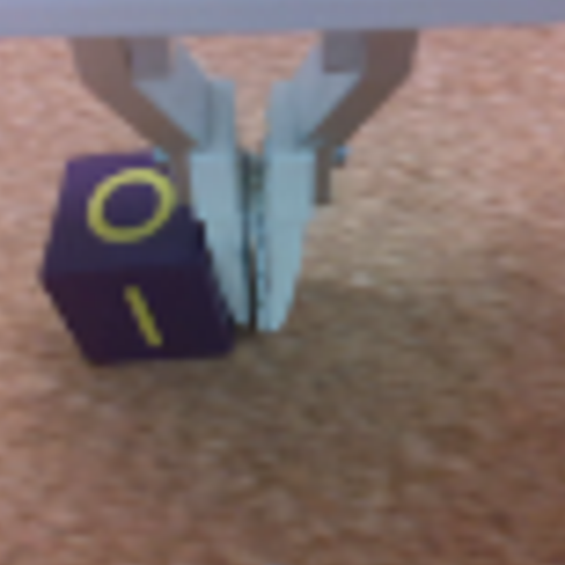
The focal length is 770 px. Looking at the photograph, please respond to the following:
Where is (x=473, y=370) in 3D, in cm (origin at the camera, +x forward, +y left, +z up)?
(16.9, -4.1, -1.9)

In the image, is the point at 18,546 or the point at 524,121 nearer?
the point at 18,546

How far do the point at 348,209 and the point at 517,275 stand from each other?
46 mm

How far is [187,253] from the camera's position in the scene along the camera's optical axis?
216 mm

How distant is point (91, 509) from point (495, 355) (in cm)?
9.1

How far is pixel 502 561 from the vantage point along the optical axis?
0.472 feet

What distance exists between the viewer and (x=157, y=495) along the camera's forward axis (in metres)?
0.16

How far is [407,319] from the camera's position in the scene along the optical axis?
17.9cm

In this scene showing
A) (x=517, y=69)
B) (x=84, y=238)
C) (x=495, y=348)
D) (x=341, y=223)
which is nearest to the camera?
(x=84, y=238)

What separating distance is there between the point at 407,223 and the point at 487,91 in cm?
5.7

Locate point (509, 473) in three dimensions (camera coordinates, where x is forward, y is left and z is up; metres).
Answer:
(0.154, -0.045, -0.038)

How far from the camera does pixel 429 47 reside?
24.2cm

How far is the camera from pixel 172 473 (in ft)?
0.53

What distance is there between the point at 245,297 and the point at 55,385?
8.2 cm

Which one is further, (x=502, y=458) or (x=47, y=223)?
(x=47, y=223)

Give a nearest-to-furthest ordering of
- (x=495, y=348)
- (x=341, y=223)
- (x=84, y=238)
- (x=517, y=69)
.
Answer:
(x=84, y=238) < (x=495, y=348) < (x=341, y=223) < (x=517, y=69)

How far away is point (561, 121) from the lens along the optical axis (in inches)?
8.49

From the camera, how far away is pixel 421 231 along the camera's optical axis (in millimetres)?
195

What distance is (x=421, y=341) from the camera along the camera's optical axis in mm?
175

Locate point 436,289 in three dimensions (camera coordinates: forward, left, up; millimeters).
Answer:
(183, -36, -2)

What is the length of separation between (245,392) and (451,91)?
0.11 metres

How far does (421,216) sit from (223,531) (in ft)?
0.31
